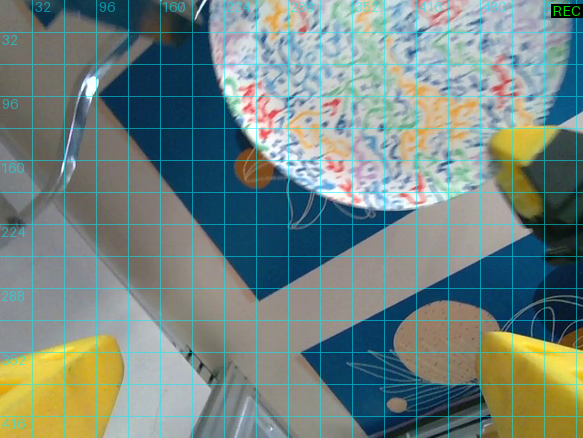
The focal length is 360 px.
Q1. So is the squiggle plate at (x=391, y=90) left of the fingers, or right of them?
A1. right

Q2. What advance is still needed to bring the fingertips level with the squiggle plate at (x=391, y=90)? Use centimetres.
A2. about 20.0 cm

